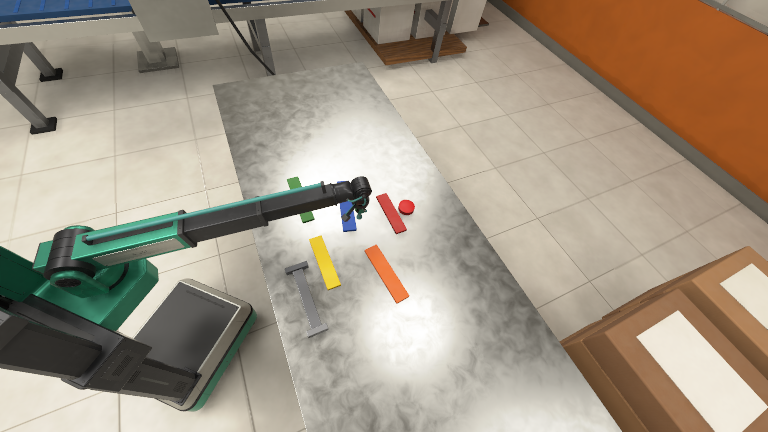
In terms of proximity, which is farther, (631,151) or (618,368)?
(631,151)

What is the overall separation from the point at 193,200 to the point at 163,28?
1.19 metres

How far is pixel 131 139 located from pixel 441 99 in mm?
2923

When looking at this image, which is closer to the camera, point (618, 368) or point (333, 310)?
point (333, 310)

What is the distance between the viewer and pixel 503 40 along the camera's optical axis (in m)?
4.26

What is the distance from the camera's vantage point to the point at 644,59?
3.37m

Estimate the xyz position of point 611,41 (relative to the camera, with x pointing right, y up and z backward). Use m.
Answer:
(2.627, 2.015, -3.600)

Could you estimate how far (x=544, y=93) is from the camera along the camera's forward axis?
3.65 meters

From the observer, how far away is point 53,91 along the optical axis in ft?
9.37

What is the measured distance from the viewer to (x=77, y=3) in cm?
221.6

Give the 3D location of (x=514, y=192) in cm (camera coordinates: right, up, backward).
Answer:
(114.6, 20.6, -273.8)

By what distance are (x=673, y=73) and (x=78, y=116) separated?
5668mm

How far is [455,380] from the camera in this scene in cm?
108.3

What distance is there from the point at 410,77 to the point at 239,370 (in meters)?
3.23

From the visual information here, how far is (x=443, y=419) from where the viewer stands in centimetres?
101.5

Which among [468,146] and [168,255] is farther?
[468,146]

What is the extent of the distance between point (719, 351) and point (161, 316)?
2.60 m

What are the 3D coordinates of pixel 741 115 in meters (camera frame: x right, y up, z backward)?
(3.250, 0.914, -2.834)

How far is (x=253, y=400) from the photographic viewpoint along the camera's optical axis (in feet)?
5.58

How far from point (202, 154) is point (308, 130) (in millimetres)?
1452

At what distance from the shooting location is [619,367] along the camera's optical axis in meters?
1.27

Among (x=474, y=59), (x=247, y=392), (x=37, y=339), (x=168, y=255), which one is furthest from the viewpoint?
(x=474, y=59)

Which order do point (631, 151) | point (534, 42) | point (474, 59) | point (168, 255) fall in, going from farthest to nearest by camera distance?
point (534, 42), point (474, 59), point (631, 151), point (168, 255)
